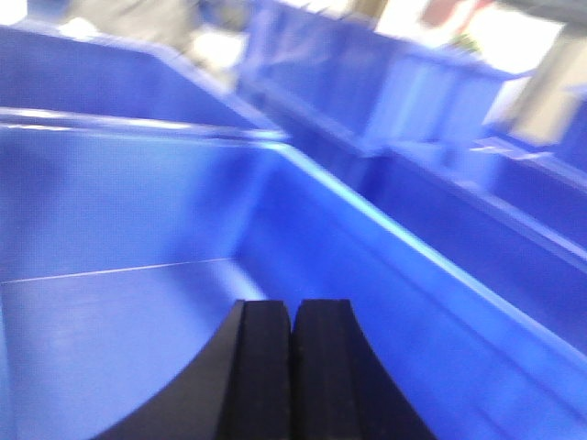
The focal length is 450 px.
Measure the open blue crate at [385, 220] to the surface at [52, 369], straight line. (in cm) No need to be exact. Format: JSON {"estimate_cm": 30}
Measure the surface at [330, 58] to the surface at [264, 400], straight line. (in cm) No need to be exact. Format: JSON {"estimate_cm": 67}
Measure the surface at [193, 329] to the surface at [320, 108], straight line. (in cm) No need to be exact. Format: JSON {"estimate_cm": 41}
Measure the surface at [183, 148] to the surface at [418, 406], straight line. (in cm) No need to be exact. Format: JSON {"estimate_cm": 31}
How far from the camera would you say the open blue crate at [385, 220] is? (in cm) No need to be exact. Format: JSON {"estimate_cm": 41}
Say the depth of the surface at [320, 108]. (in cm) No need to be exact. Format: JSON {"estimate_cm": 71}
